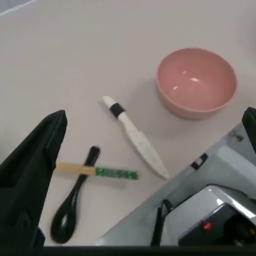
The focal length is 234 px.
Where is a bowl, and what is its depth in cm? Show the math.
Position in the image: (195, 81)
Endpoints: (175, 50), (215, 109)
Apparent size = sqrt((215 - 175)**2 + (109 - 50)**2) = 71 px
Real size ~ 14.2 cm
Distance from the camera = focal length * real size / apparent size = 234 * 14.2 / 71 = 46.8 cm
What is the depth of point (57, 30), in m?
0.592
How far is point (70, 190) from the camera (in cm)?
40.3
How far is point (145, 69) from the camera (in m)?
0.530
